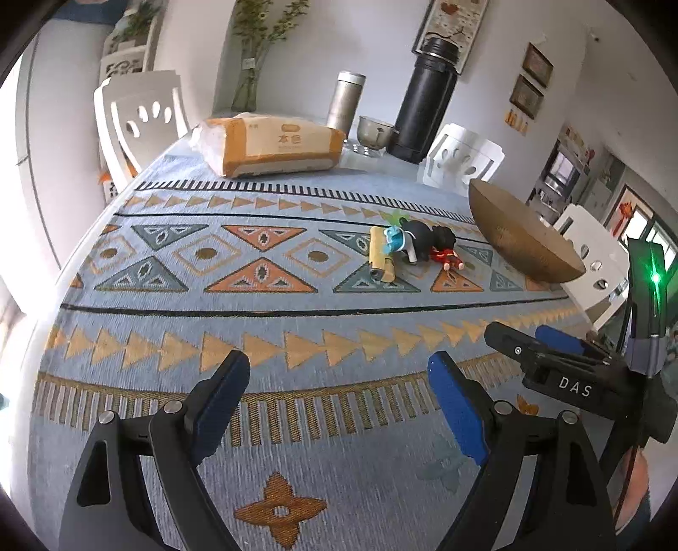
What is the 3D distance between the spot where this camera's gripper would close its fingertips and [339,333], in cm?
4.7

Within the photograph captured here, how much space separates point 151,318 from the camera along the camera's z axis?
0.464 ft

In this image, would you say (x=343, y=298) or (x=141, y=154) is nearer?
(x=343, y=298)

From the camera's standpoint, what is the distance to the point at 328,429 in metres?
0.127

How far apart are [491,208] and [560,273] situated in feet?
0.464

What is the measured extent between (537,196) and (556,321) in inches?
159.67

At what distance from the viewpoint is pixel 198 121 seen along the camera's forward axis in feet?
2.115

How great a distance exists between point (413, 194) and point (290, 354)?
1.241 ft

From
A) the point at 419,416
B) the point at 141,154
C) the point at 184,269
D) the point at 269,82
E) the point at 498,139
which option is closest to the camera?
the point at 419,416

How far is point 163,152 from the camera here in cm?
33.6

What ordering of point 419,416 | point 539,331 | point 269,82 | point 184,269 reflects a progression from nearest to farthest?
1. point 419,416
2. point 184,269
3. point 539,331
4. point 269,82

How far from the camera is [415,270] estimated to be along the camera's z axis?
0.257 metres

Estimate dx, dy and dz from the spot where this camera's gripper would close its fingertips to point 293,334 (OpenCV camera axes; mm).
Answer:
(-28, -1, 36)

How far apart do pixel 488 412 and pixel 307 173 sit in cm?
38.6

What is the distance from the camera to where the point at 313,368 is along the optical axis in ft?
0.502

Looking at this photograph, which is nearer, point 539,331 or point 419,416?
point 419,416

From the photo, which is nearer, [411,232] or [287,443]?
[287,443]

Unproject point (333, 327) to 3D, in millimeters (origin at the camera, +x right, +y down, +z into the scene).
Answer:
(-2, 31, 180)

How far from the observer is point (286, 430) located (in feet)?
0.396

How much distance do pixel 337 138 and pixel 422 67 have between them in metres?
0.416

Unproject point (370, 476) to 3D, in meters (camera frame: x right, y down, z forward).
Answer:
(0.019, 0.103, 0.111)

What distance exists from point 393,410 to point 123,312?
19.1 centimetres

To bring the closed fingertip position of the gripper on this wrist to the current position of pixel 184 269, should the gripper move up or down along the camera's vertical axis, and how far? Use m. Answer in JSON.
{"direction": "up", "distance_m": 0.046}

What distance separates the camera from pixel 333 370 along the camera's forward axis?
155 millimetres

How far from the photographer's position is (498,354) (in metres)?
0.200

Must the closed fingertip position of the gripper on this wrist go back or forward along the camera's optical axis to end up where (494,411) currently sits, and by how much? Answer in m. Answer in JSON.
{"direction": "back", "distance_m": 0.062}

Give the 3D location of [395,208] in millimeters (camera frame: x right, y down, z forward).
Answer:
(87, -108, 360)
